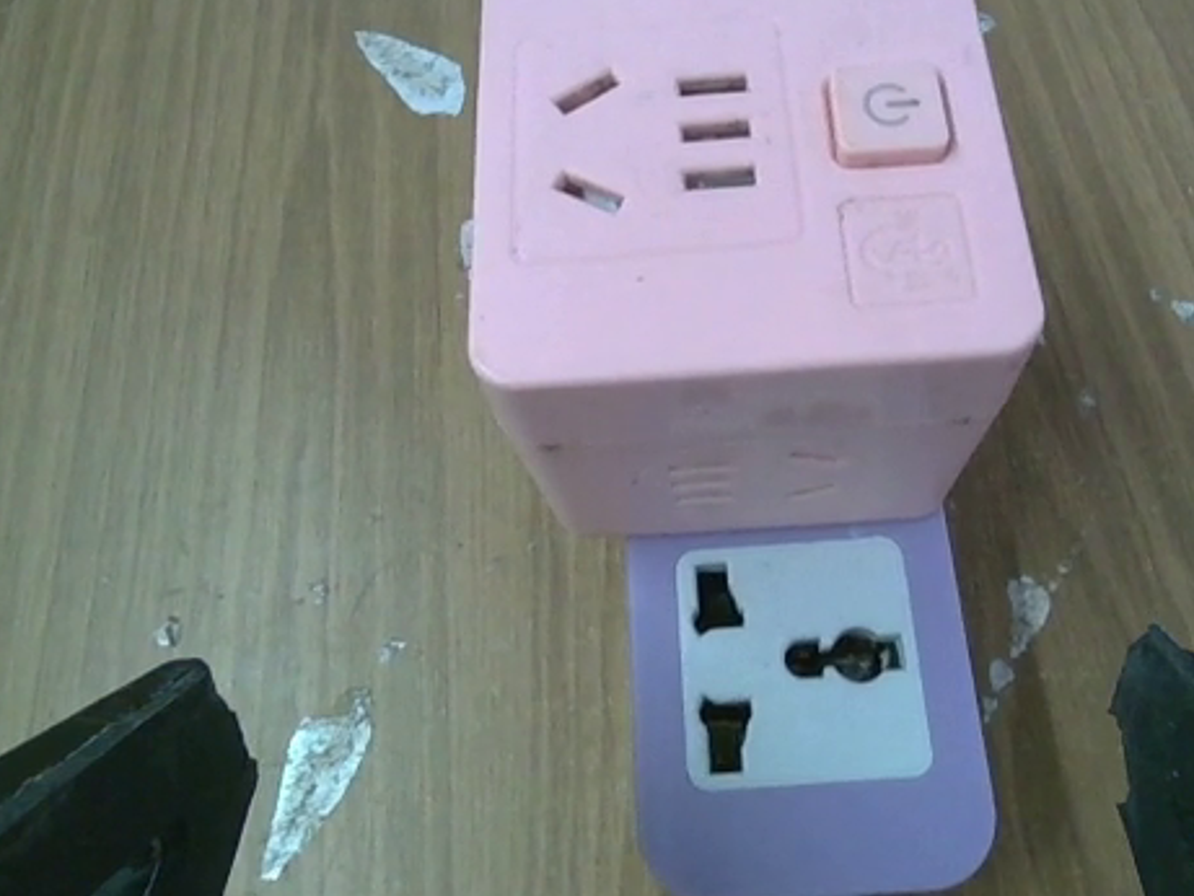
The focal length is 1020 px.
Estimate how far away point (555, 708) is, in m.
0.174
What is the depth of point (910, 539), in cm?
15.1
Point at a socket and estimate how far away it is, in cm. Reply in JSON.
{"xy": [754, 804], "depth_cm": 13.7}
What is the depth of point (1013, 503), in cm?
18.4
